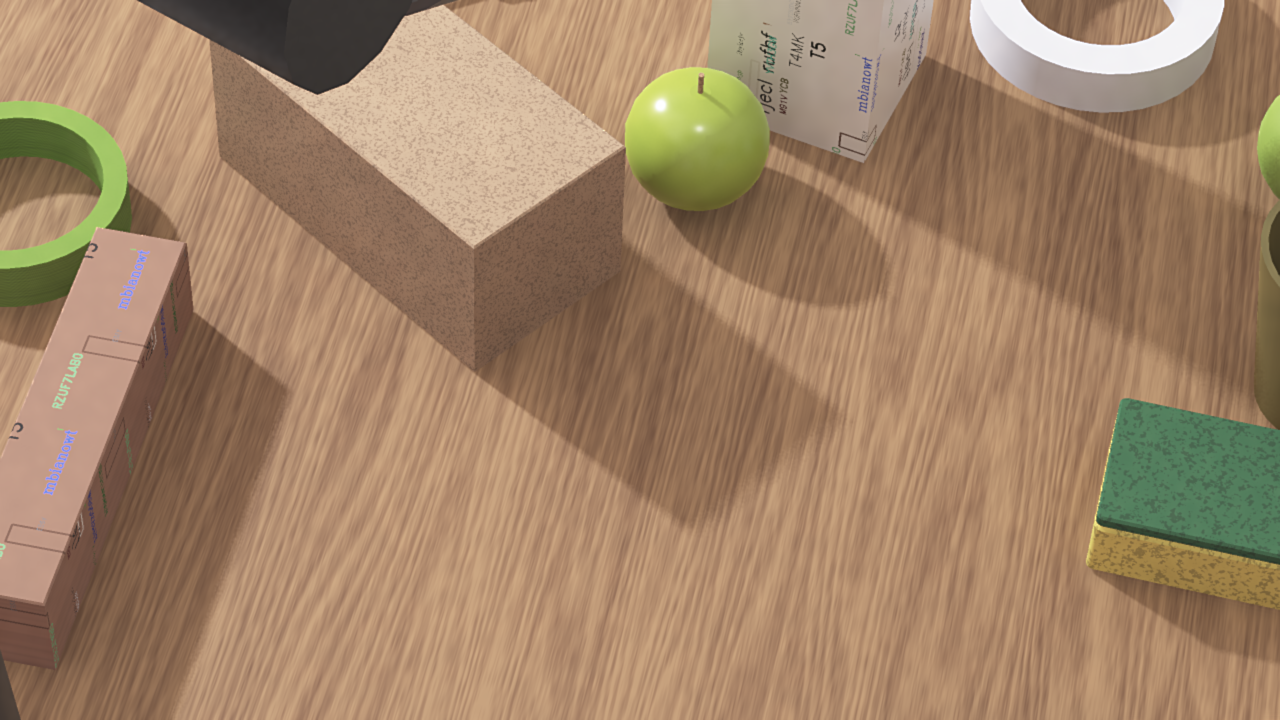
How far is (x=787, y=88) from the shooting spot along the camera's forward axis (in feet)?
4.765

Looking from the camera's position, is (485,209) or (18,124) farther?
(18,124)

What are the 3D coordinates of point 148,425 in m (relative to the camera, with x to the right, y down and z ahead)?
(-0.197, 0.026, 1.357)

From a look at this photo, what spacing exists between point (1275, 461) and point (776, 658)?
8.34 inches

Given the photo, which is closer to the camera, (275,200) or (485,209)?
(485,209)

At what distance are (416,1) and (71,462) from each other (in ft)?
1.343

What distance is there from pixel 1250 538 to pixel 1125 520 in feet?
0.158

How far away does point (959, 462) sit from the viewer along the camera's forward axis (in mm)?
1361

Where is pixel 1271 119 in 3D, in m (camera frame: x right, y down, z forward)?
(0.268, -0.102, 1.432)

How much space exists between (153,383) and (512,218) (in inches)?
6.28

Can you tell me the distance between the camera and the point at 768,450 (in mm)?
1362

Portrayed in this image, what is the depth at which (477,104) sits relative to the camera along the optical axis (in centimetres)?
137.4

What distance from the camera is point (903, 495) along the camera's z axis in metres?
1.349

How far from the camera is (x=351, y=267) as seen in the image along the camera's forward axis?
4.644 feet

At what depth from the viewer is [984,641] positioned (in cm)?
130.4

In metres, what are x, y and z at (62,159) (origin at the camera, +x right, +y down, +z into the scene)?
(-0.248, -0.086, 1.448)

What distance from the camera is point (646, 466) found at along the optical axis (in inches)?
53.31

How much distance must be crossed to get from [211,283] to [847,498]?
28.2cm

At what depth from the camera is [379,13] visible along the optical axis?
0.878 m

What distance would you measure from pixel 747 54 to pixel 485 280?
179 millimetres
